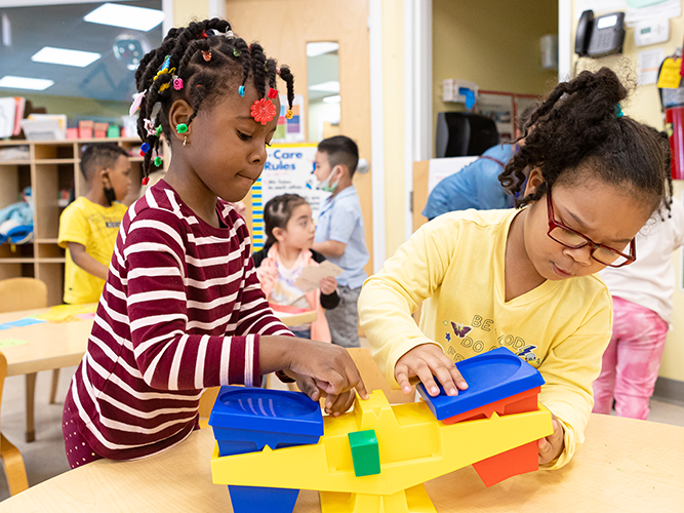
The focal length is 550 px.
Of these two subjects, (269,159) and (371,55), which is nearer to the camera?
(269,159)

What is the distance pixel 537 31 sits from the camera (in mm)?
5204

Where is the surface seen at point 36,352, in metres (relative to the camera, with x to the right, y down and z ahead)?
(-0.96, 0.30, 1.74)

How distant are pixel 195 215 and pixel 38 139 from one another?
15.6ft

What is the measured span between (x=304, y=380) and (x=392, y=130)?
367 centimetres

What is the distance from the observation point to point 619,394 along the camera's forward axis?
7.55 ft

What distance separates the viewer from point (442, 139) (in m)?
4.25

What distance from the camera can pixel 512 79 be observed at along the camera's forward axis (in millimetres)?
4998

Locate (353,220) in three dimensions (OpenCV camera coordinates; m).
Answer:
(0.07, -0.21, 3.23)

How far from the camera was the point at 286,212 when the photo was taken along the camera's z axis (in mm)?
2932

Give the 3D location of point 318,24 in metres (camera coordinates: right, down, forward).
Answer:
(-0.18, -1.82, 4.30)

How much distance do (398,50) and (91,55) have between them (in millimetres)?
2899

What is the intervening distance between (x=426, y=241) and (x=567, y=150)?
1.06 feet

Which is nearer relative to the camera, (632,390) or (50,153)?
(632,390)

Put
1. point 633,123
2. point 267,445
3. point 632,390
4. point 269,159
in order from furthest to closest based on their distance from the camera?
point 269,159, point 632,390, point 633,123, point 267,445

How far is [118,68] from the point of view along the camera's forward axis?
5.08 metres

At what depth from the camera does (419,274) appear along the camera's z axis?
41.9 inches

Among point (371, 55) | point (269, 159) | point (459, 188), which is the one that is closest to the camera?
point (459, 188)

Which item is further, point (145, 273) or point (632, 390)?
point (632, 390)

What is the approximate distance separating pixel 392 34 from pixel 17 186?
3789 millimetres

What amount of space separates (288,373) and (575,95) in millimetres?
671

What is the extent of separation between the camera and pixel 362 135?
4.35 meters

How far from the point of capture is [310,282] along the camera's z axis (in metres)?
2.64
